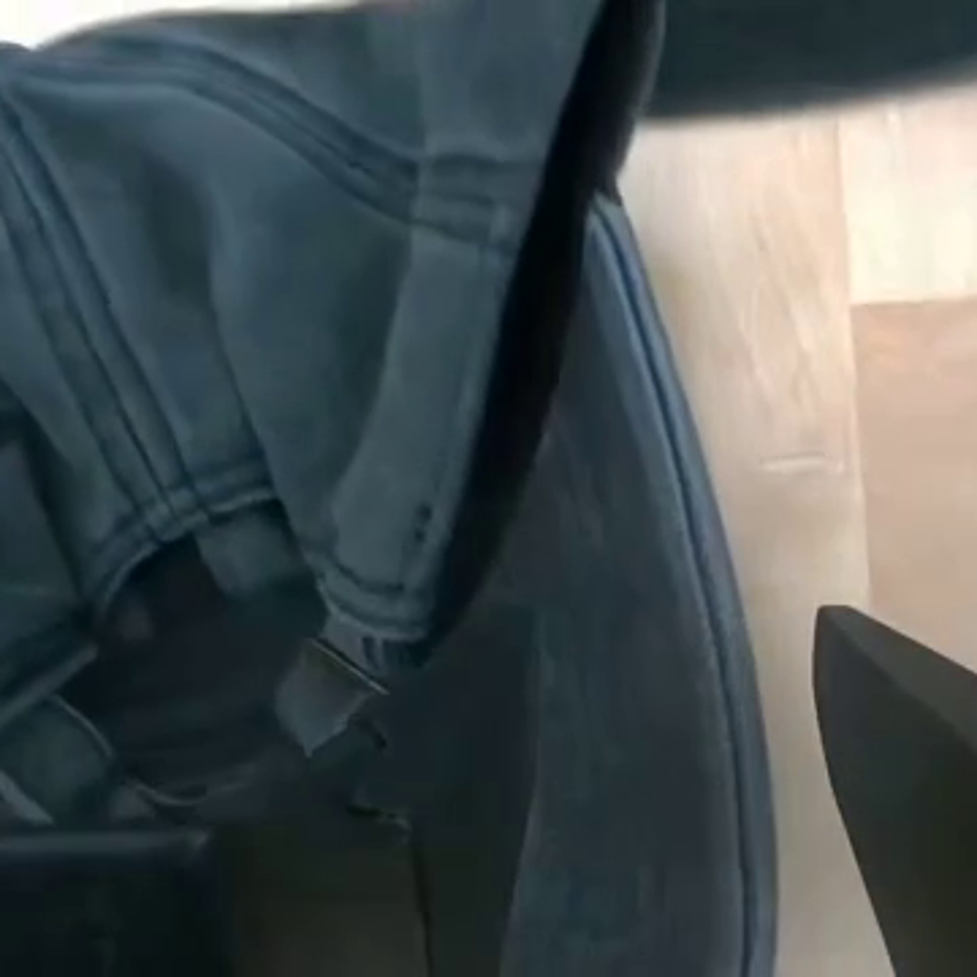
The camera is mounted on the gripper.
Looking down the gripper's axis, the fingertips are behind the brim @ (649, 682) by 1.3 centimeters.
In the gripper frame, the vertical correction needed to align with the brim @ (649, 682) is 1.4 centimeters down.
